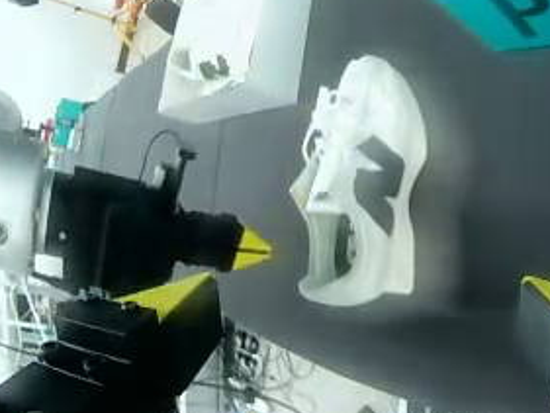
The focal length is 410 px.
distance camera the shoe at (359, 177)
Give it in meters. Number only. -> 0.405
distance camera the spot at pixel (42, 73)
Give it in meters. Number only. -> 3.927
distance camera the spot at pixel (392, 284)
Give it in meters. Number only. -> 0.435
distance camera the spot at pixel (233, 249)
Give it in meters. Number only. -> 0.349
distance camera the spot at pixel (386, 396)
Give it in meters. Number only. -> 1.354
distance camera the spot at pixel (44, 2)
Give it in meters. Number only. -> 3.780
